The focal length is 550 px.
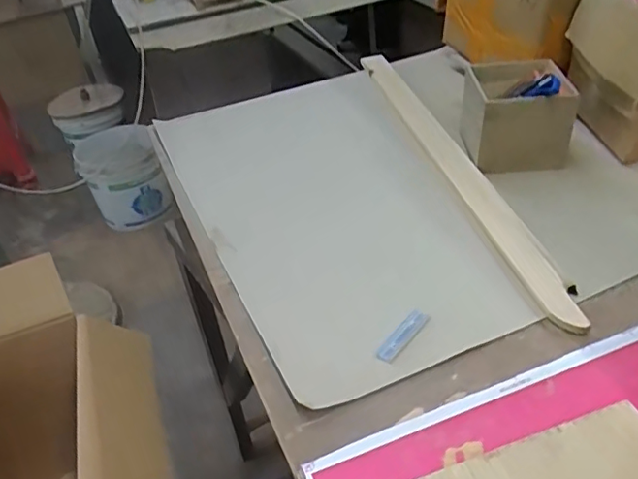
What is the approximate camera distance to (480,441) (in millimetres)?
471

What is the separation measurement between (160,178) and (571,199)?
1.354 m

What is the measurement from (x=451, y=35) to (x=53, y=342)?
34.71 inches

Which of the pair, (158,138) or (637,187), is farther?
(158,138)

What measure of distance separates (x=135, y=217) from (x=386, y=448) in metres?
1.571

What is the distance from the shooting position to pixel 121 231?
6.273 ft

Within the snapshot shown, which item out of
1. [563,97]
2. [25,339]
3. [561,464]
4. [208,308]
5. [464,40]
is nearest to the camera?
[561,464]

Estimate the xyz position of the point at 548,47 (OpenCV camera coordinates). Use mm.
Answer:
(349, -292, 845)

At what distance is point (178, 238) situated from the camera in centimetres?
86.3

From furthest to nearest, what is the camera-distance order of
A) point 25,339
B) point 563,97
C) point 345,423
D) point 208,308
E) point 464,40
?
point 464,40 > point 208,308 > point 25,339 > point 563,97 > point 345,423

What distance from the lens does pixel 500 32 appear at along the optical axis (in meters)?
0.928

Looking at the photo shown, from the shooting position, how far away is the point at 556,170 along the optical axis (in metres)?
0.800

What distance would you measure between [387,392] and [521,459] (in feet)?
0.459

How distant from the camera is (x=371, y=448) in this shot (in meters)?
0.478

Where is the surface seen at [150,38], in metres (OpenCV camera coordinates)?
(-0.447, -0.534, 1.474)

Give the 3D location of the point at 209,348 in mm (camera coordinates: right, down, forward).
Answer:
(-197, 197, 1002)

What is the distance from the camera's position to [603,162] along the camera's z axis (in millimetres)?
786

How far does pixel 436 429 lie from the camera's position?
487 mm

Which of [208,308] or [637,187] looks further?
[208,308]

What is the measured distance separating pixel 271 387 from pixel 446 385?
0.171 m

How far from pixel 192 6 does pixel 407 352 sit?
1.354 meters

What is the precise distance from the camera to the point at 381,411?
1.673 ft

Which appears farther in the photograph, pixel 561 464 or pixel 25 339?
pixel 25 339
